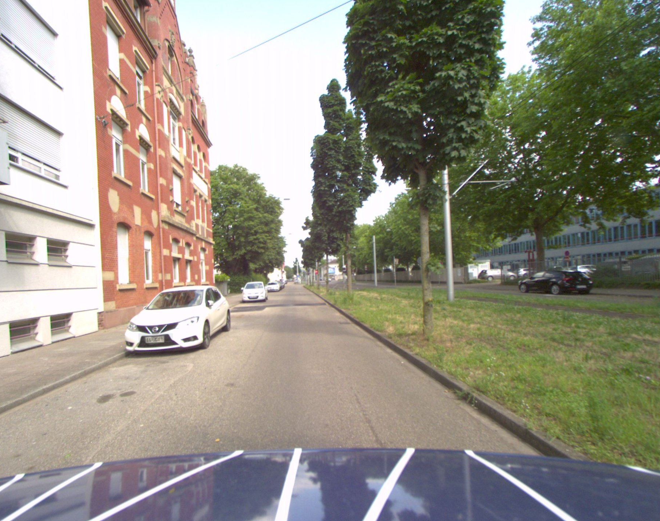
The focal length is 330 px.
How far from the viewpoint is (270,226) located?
44749 millimetres

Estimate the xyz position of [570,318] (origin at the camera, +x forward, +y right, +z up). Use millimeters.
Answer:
(10172, 6770, -1690)

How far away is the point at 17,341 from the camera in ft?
23.4

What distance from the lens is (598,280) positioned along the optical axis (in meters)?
23.4

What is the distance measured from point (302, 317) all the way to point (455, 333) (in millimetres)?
7284

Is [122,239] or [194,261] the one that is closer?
[122,239]

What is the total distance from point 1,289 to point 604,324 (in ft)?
47.0

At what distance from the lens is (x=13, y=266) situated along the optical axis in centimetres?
705

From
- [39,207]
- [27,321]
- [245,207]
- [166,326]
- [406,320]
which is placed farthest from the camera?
[245,207]

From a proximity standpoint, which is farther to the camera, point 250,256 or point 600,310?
point 250,256

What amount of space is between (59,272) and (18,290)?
1467 millimetres

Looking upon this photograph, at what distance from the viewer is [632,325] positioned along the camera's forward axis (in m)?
8.81

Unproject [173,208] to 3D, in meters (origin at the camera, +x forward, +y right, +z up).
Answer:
(17.45, -8.56, 2.78)

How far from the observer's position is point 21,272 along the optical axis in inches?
284

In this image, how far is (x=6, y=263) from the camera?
22.9ft

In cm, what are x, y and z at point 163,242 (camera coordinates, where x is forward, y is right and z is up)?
(1560, -824, 86)

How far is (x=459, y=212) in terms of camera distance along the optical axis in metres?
34.2

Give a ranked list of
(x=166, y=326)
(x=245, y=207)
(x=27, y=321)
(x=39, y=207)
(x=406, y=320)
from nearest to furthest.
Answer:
1. (x=166, y=326)
2. (x=27, y=321)
3. (x=39, y=207)
4. (x=406, y=320)
5. (x=245, y=207)

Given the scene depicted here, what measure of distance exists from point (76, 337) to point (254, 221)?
123 ft

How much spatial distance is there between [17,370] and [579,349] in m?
11.0

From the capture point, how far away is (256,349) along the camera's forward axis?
7.68 m

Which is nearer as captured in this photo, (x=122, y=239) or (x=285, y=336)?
(x=285, y=336)

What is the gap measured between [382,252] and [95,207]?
53.2 metres
